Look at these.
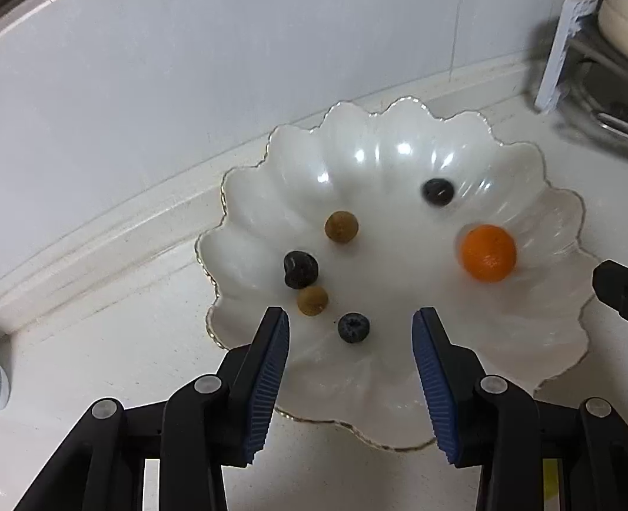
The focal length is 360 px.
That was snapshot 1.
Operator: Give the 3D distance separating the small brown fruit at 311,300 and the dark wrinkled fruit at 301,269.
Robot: around 26 mm
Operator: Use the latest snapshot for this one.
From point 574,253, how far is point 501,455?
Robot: around 228 mm
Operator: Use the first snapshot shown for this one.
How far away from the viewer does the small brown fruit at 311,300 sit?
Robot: around 263 mm
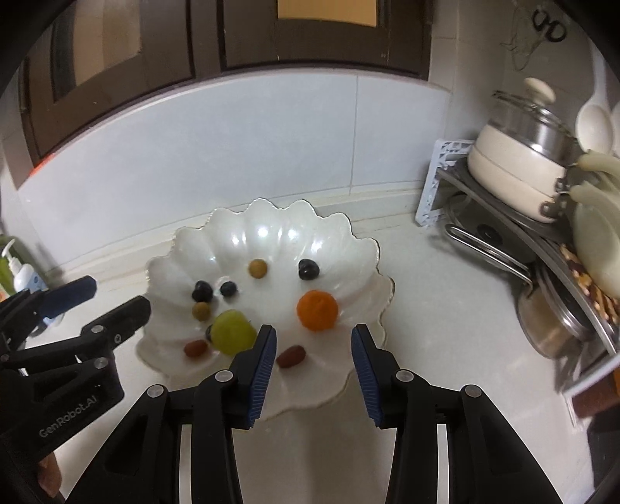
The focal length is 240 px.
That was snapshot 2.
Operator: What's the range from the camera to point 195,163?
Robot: around 272 mm
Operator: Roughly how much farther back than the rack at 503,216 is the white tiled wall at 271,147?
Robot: around 68 mm
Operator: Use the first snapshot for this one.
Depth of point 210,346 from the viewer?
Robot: around 280 mm
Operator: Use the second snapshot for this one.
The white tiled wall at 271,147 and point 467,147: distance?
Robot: around 311 mm
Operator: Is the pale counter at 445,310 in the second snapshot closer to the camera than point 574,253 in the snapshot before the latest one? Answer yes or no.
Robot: no
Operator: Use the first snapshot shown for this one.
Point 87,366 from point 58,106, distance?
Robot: around 223 mm
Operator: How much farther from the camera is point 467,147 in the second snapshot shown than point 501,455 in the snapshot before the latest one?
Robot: 242 mm
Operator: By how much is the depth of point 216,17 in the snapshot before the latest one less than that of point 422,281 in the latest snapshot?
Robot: 111 mm
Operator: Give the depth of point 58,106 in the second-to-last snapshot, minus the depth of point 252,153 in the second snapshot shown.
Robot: -93 mm
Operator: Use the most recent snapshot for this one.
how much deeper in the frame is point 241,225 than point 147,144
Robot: around 105 mm
